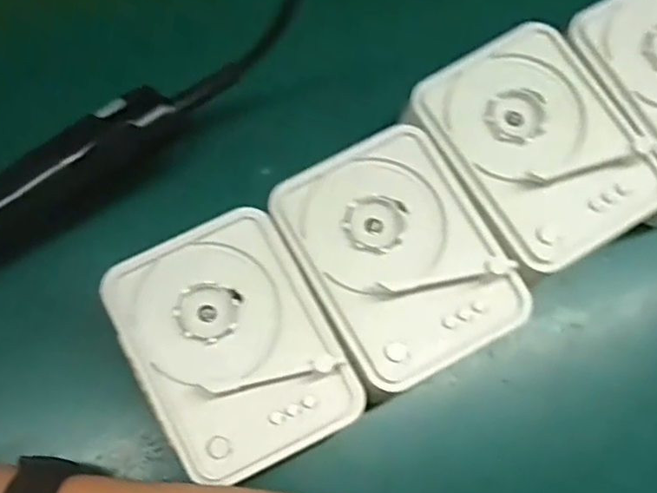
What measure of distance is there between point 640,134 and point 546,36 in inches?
2.97

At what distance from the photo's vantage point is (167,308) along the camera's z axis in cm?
32.0

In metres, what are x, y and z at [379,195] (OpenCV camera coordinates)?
(0.024, -0.023, 0.362)

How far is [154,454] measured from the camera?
33.6 centimetres

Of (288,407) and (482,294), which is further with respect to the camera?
(482,294)

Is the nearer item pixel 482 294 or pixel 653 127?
pixel 482 294

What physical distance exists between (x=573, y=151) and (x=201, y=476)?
10.38 inches

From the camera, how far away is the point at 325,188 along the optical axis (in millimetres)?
361

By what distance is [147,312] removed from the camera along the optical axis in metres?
0.317

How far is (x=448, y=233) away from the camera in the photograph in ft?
1.187

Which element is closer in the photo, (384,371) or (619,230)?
(384,371)

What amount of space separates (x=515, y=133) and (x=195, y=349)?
0.690 feet

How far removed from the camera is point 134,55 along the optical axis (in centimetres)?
63.6

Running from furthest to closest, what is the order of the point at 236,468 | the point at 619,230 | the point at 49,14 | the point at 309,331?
the point at 49,14 > the point at 619,230 > the point at 309,331 > the point at 236,468

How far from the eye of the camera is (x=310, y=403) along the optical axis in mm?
319

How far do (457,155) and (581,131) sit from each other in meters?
0.070

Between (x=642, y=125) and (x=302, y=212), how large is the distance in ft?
0.630

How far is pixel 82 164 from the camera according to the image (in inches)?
13.68

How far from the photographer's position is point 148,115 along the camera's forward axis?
1.157 ft

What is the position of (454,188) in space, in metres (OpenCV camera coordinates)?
(0.063, -0.027, 0.371)

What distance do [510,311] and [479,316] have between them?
1.7 cm

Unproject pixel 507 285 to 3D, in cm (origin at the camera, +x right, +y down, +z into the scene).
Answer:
(8.9, 2.4, 35.5)

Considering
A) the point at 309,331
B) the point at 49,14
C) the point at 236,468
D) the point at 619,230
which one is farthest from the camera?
the point at 49,14
